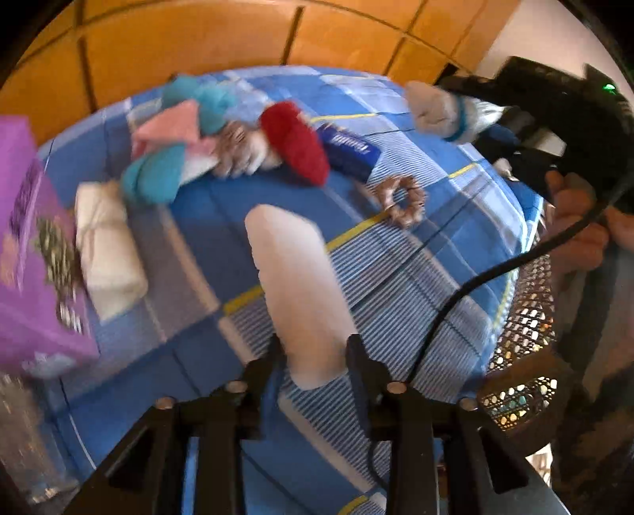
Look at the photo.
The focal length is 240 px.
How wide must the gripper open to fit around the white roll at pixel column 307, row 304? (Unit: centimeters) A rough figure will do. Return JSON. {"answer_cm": 4}
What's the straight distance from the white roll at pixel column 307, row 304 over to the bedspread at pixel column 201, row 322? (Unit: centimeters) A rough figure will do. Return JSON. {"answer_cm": 7}
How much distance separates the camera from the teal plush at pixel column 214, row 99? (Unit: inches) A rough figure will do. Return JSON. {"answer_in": 6}
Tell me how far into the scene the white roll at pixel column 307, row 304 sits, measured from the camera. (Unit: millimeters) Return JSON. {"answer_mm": 120}
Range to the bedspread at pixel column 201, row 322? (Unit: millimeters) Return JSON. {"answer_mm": 135}
